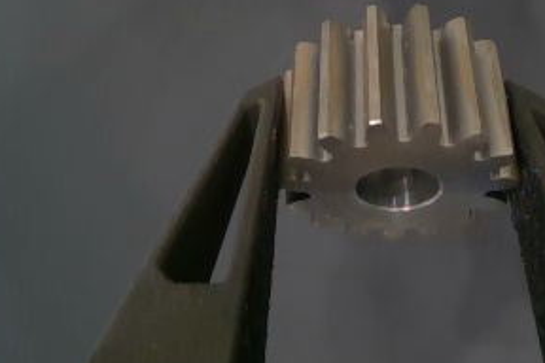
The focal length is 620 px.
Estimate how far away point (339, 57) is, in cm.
11.2
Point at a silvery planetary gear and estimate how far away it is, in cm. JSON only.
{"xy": [400, 152], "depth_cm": 10.6}
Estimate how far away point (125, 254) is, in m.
0.30
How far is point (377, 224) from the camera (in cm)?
12.4
